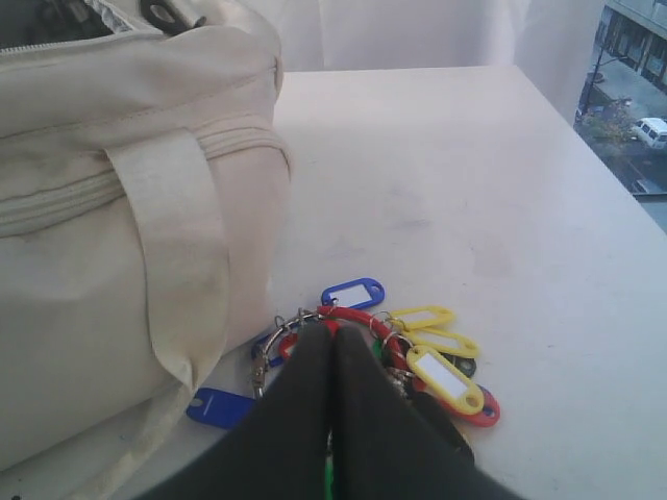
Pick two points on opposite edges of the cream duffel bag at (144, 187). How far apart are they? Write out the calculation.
Real size ≈ 24.7 cm
Endpoints: (144, 21), (144, 457)
Size in pixels = 457 - 21 = 436 px
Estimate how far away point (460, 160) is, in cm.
50.5
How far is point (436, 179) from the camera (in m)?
0.479
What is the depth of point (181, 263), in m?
0.234
